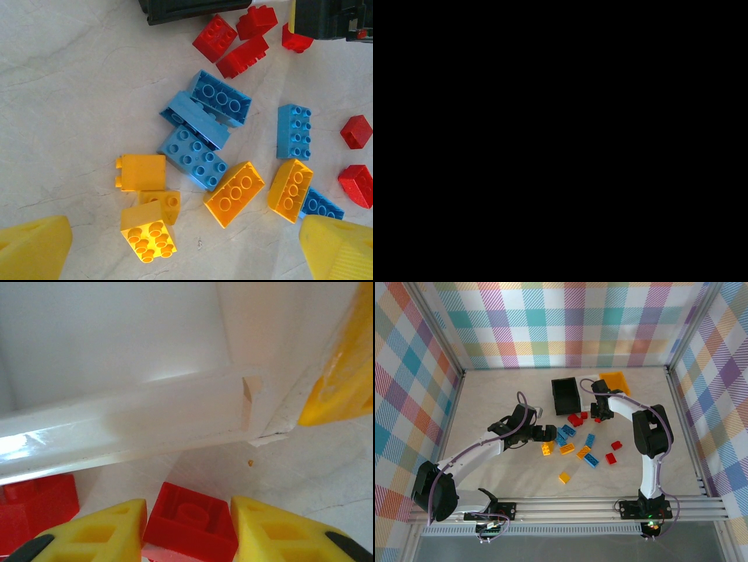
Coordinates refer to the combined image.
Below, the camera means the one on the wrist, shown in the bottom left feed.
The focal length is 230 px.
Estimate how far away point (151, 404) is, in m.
0.062
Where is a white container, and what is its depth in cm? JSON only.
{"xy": [116, 422], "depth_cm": 6.5}
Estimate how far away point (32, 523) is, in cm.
8.2
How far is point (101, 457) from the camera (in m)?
0.074
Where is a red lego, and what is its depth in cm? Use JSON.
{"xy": [189, 515], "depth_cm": 8.3}
